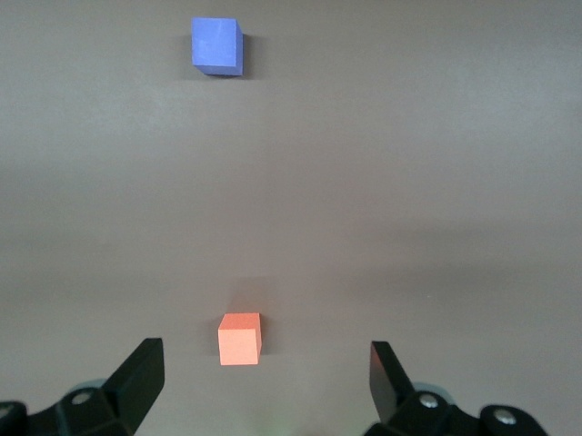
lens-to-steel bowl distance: No steel bowl in this image.
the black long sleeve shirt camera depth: Not found.
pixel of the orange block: (240, 338)
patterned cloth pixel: No patterned cloth in view.
